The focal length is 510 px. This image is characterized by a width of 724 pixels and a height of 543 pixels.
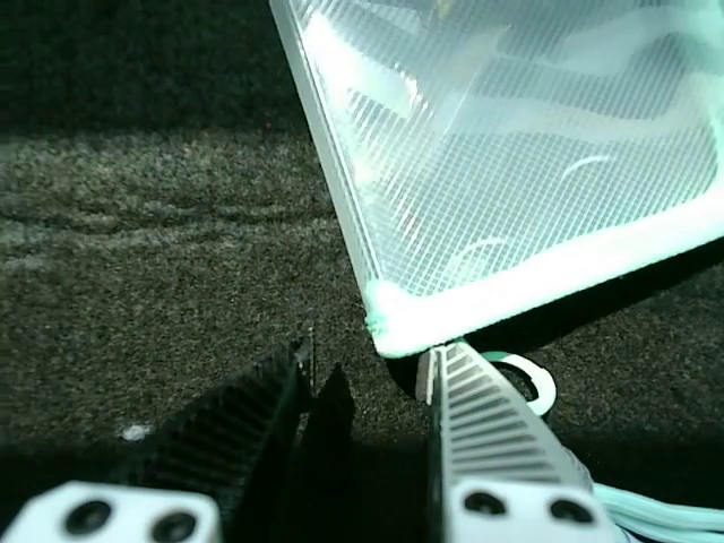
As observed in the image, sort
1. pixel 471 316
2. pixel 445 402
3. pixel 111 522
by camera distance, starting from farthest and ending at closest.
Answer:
pixel 471 316 → pixel 445 402 → pixel 111 522

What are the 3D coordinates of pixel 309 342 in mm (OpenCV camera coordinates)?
(-10, 20, 130)

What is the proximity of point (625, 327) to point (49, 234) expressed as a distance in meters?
0.15

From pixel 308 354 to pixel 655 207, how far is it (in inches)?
3.84

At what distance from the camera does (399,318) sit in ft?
0.40

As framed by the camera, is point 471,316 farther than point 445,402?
Yes

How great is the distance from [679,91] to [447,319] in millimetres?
91

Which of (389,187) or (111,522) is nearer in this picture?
(111,522)

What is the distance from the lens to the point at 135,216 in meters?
0.13

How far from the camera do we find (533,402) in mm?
133

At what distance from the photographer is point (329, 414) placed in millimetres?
130

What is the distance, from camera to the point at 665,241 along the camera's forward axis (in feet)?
0.41

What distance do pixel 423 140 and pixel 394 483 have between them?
3.45 inches

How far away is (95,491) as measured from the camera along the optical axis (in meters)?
0.07

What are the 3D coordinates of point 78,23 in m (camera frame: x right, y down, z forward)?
(-0.069, -0.061, 0.131)

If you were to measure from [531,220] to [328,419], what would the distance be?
7.3cm

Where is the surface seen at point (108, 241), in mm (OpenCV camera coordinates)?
(-61, -6, 131)

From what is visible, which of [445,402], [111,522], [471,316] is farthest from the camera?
[471,316]

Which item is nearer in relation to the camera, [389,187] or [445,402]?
[445,402]

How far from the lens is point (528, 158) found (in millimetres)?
135

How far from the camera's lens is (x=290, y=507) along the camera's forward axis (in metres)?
0.12

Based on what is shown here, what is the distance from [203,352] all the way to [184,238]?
0.097 ft

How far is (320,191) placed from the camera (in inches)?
5.29
